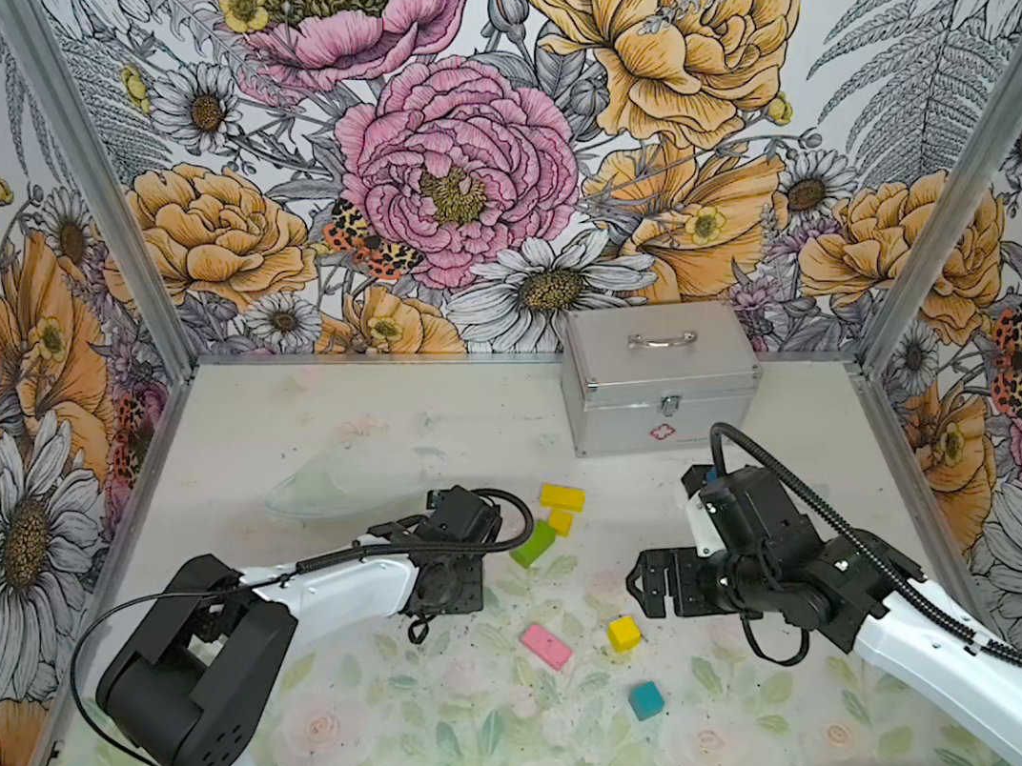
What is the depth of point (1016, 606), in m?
0.95
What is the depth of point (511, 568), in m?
0.98
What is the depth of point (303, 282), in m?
1.16
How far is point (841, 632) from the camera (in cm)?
53.8
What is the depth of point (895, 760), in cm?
83.4
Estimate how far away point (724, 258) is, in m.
1.12
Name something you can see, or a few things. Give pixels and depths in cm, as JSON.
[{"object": "teal cube", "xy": [646, 699], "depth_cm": 86.3}, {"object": "silver metal case", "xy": [656, 377], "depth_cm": 101.7}]
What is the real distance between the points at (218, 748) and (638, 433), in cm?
74.2
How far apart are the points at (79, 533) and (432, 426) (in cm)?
51.0
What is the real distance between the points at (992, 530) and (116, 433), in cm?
125.7
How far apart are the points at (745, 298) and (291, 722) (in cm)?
92.0
